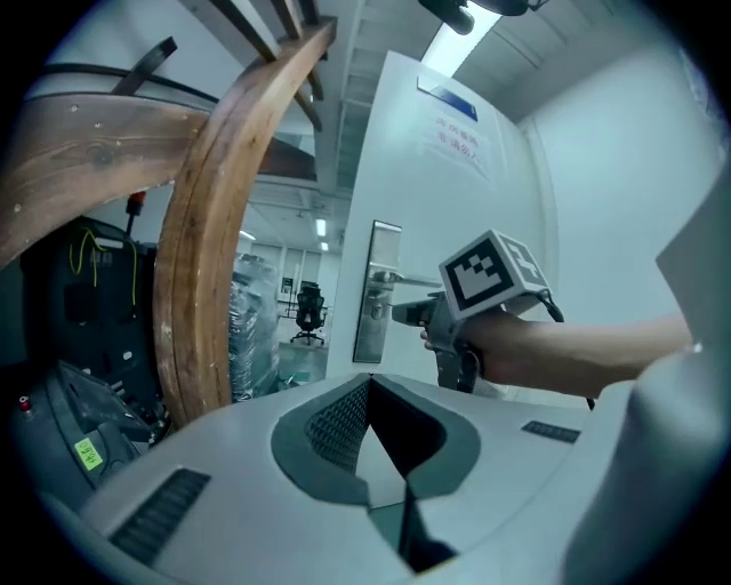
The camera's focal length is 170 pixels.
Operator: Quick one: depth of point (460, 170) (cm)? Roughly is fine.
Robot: 43cm
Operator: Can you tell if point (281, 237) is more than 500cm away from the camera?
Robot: no
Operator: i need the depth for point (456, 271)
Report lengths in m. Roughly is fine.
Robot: 0.16m
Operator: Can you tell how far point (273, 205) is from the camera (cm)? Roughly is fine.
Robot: 284cm
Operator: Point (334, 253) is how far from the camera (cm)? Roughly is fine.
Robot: 320cm
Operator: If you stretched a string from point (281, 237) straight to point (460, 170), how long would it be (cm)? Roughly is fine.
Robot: 330cm
